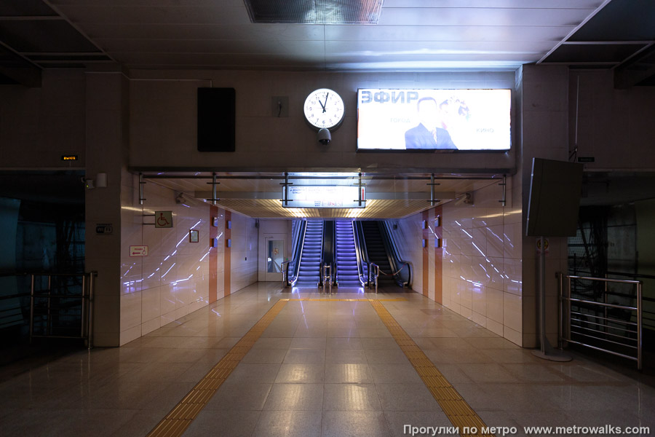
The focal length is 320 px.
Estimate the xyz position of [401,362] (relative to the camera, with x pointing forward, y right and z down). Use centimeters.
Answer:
(381, 89, 173)

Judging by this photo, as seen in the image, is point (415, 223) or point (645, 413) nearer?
point (645, 413)

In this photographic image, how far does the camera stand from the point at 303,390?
310 cm

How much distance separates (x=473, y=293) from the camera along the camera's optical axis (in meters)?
5.86

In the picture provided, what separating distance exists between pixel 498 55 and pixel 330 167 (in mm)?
2727

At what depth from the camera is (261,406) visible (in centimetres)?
279

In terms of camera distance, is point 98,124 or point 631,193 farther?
point 631,193

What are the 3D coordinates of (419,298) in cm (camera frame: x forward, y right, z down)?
(834, 242, 210)

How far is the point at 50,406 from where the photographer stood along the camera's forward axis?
2807mm

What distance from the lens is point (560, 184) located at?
4.01m

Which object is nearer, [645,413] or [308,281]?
[645,413]

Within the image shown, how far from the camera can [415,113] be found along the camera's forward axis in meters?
4.56

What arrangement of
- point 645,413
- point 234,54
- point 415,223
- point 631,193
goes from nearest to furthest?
point 645,413 → point 234,54 → point 631,193 → point 415,223

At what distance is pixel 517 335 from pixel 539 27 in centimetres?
394

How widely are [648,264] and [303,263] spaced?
9473mm

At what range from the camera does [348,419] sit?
102 inches

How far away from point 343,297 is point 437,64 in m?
5.93

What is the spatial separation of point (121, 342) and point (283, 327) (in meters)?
2.34

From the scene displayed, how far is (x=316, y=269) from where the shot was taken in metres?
11.9

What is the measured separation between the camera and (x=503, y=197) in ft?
15.8

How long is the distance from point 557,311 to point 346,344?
9.70 ft

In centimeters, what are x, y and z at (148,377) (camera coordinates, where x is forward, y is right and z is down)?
(339, -191, 170)

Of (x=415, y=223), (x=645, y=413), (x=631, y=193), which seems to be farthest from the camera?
(x=415, y=223)
